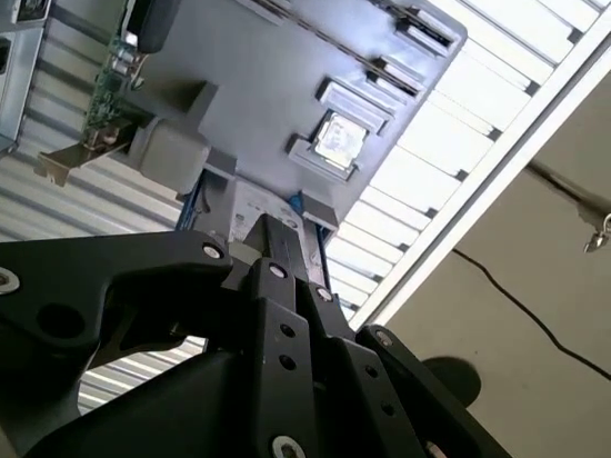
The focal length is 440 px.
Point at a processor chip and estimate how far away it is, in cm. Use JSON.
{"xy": [340, 138], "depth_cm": 33.7}
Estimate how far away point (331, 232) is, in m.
0.35
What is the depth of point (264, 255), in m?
0.14
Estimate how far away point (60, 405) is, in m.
0.07
